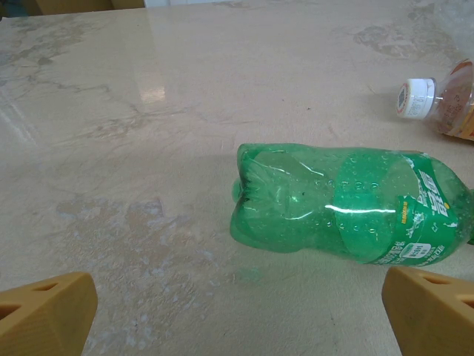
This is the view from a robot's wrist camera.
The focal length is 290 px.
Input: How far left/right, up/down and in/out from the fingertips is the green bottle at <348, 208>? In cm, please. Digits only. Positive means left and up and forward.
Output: -5.1, +0.1, +4.3
